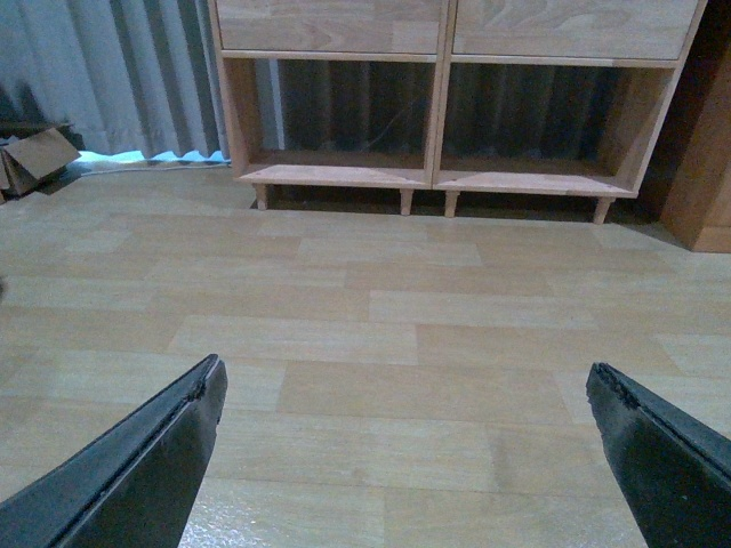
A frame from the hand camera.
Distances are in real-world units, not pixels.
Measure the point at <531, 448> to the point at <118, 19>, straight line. 1810 mm
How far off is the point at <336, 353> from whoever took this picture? 869 mm
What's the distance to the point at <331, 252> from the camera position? 1187 mm
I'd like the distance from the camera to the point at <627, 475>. 88 mm
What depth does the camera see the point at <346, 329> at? 927 mm
